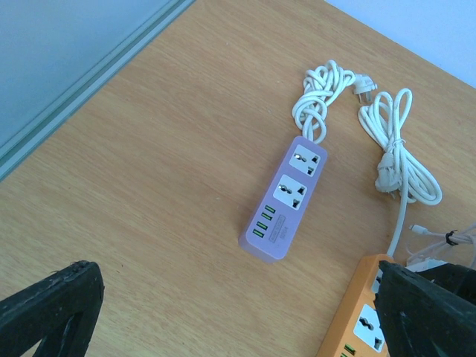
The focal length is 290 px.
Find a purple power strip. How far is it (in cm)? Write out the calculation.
Location: (268, 236)
Opposite edges: (267, 190), (304, 210)
Apparent span = √((304 − 267)² + (210 − 190)²) = 42 px
Physical span ≈ 4.9 cm
Distance = focal length × physical span ÷ apparent span = 290 × 4.9 ÷ 42 = 33.8 cm
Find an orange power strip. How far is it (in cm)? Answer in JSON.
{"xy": [354, 335], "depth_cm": 28.9}
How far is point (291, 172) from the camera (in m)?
0.349
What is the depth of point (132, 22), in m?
0.442
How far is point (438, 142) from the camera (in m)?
0.468
